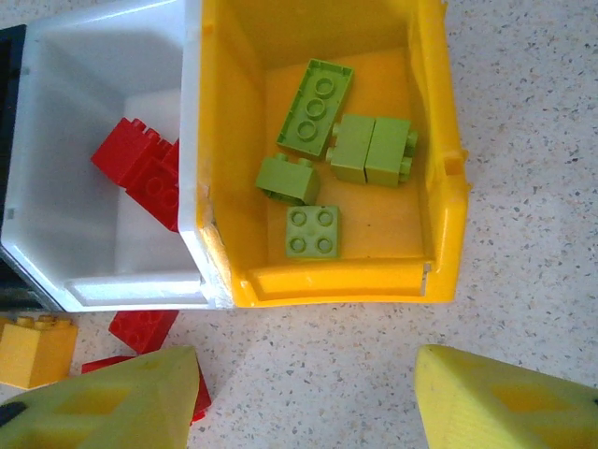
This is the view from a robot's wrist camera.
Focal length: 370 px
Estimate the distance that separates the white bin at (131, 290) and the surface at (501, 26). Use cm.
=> 28.8 cm
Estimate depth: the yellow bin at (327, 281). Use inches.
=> Roughly 7.6 in.
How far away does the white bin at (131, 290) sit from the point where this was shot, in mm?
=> Depth: 222 mm.
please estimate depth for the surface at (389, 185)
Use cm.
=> I'd estimate 22.5 cm.
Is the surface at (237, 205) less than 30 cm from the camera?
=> yes
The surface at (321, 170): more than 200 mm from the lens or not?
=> yes
